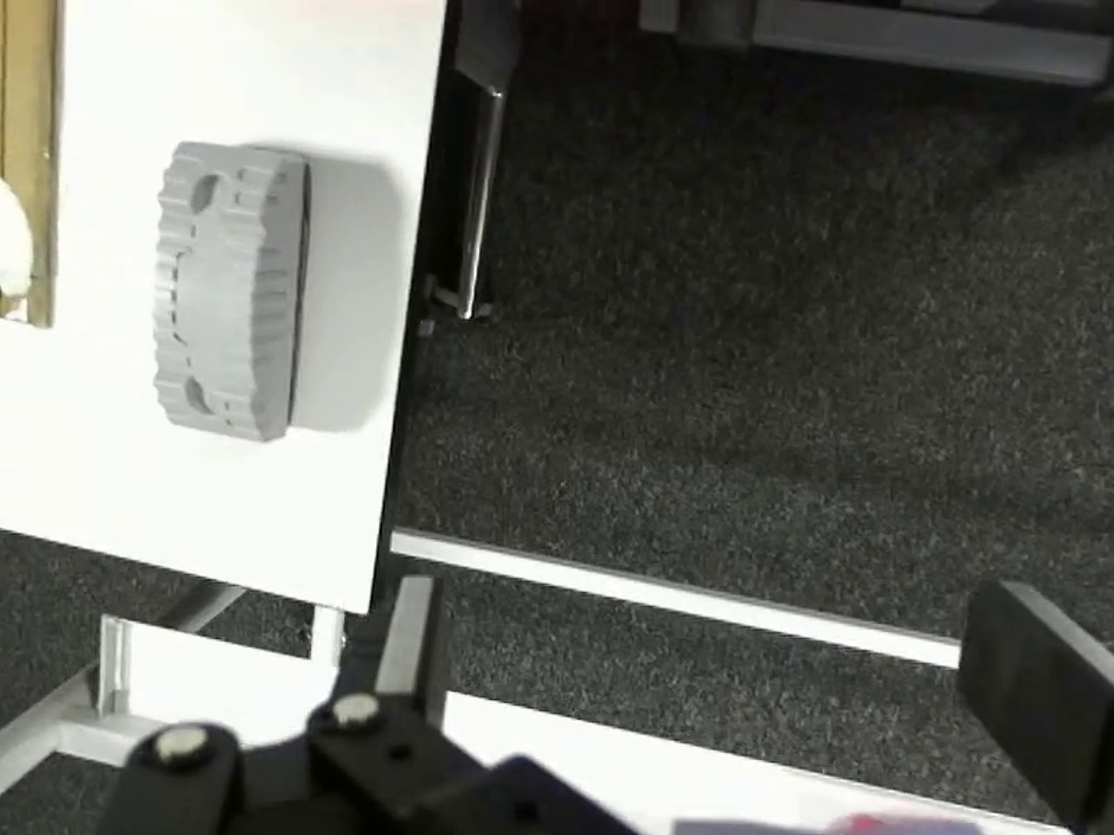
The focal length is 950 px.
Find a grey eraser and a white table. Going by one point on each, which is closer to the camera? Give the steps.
Grey eraser: pixel (227, 292), depth ≈ 43.1 cm
White table: pixel (63, 417), depth ≈ 52.7 cm
Comparison: 43.1 < 52.7
Closer to the camera: grey eraser
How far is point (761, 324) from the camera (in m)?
1.165
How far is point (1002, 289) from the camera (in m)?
1.110
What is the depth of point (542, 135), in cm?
114.5
